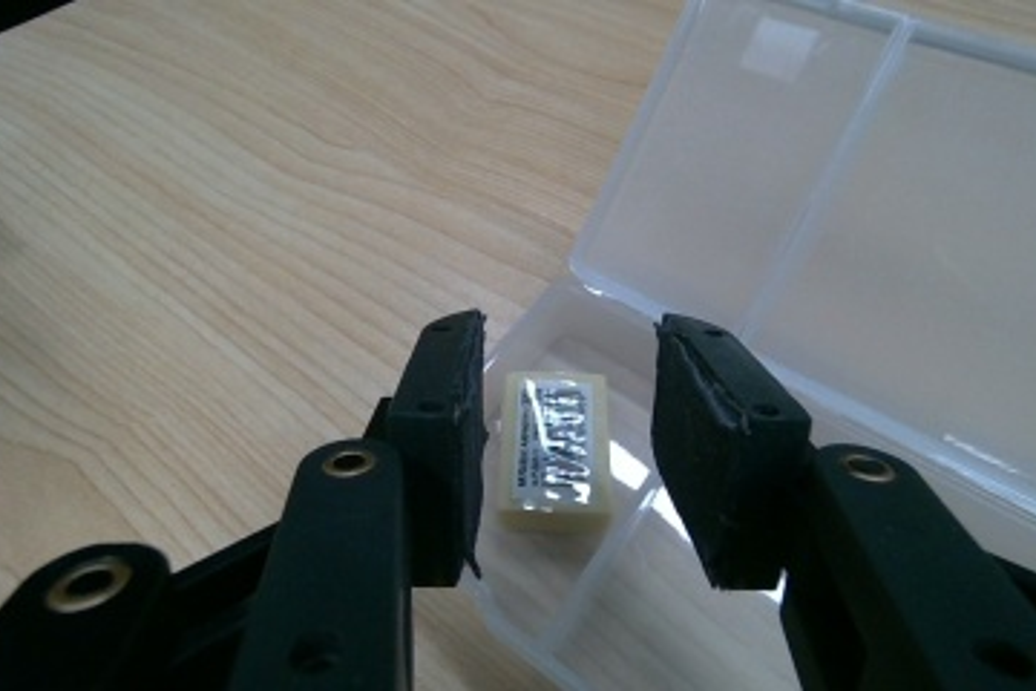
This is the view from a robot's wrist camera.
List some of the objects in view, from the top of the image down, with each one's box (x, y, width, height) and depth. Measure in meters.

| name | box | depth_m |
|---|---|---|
| black plastic part | [653, 314, 159, 276] | 0.088 |
| small beige eraser | [498, 371, 115, 162] | 0.125 |
| black plastic part | [230, 441, 182, 250] | 0.061 |

